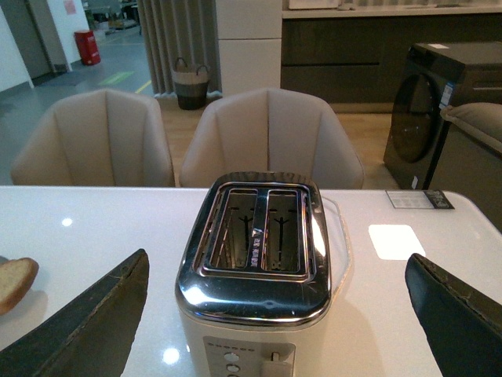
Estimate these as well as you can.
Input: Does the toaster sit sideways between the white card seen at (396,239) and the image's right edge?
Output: no
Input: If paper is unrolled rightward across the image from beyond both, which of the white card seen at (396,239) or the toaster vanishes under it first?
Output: the toaster
